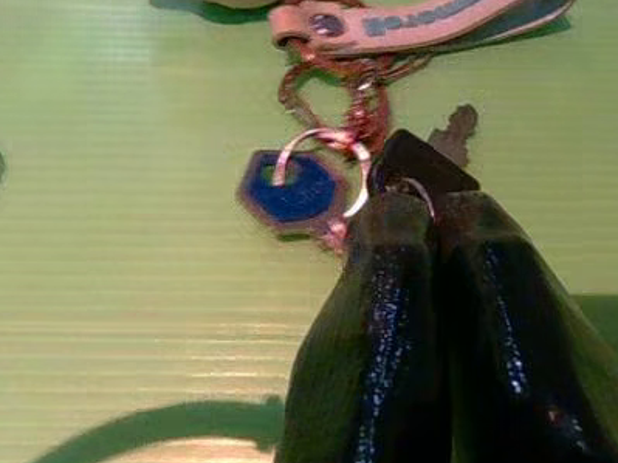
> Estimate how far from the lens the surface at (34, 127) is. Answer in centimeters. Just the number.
14.4
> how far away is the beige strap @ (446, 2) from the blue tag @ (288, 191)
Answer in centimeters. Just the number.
6.1
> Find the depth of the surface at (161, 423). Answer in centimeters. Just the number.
11.4
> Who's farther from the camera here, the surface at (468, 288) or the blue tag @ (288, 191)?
blue tag @ (288, 191)
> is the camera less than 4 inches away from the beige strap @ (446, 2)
No.
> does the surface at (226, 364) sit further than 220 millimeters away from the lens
No.
